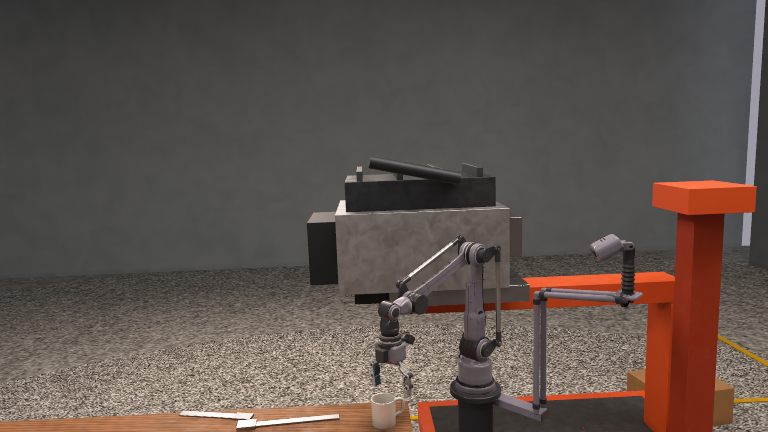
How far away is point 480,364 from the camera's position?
177.8 cm

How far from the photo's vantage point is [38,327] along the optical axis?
536.3 cm

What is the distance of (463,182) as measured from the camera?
7.173 feet

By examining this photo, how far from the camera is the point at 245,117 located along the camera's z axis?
23.672ft

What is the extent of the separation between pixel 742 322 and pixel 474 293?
4.246 metres

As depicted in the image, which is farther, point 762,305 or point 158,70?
point 158,70

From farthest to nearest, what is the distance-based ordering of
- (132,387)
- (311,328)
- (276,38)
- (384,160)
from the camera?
(276,38)
(311,328)
(132,387)
(384,160)

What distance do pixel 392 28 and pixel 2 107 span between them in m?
5.120

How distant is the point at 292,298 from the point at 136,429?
14.120 feet

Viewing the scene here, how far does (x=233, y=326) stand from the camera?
204.43 inches

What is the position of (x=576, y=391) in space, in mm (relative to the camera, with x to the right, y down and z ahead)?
(1284, 1171, 3675)

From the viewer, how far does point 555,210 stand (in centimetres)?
755.2

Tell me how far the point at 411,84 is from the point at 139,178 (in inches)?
149.49

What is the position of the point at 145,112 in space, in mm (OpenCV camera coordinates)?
(-3099, -1345, 7159)

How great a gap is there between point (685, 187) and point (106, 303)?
19.362ft

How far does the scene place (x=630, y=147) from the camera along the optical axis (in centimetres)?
746.3

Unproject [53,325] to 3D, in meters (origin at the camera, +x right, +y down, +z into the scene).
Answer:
(-3.244, 1.075, 5.407)

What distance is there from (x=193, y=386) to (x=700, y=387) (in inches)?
126.04

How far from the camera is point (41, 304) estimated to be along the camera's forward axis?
6.140m

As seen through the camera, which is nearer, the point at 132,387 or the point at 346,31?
the point at 132,387

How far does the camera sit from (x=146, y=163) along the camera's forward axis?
23.799ft

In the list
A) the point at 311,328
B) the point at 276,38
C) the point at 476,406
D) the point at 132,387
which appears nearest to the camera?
the point at 476,406

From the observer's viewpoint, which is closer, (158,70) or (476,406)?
(476,406)
